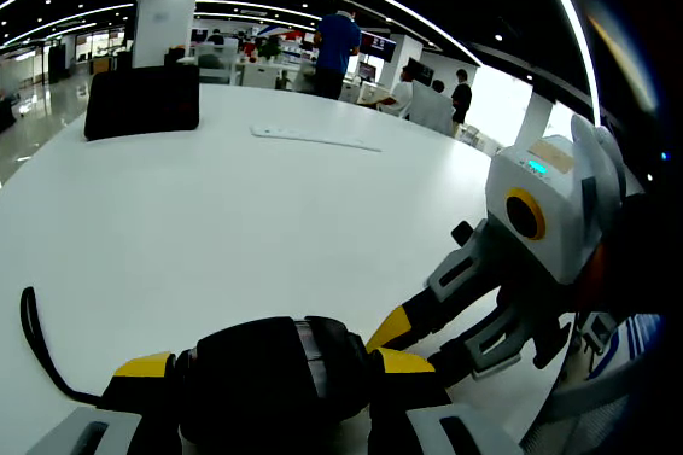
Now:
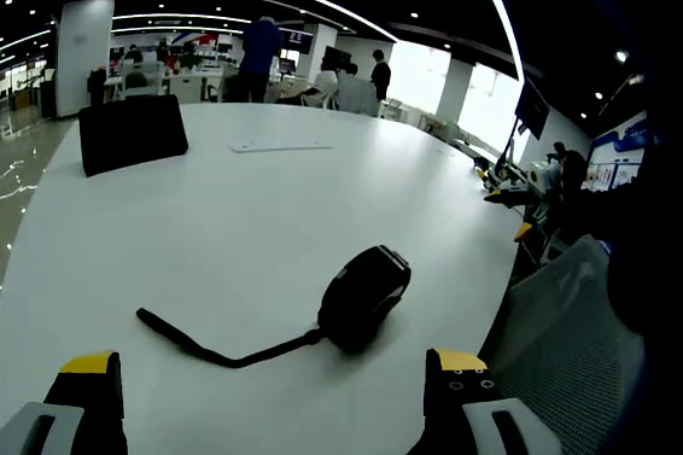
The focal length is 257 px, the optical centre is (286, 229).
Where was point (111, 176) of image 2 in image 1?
[109, 143]
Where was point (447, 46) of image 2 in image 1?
[529, 78]
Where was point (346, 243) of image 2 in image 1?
[334, 277]
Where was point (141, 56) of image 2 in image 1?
[223, 41]
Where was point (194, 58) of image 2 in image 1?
[274, 50]
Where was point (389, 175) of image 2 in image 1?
[442, 196]
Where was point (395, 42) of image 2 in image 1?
[479, 66]
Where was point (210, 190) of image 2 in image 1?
[192, 171]
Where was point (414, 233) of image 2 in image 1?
hidden
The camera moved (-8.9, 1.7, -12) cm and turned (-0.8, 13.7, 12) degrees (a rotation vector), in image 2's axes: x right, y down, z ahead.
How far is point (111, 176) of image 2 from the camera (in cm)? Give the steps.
Same point in image 1: (109, 143)
Lens distortion: too large to triangulate
Estimated depth ≈ 38.3 cm
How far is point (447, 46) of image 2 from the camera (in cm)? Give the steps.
Same point in image 1: (529, 78)
Lens distortion: too large to triangulate
Estimated depth ≈ 370.8 cm
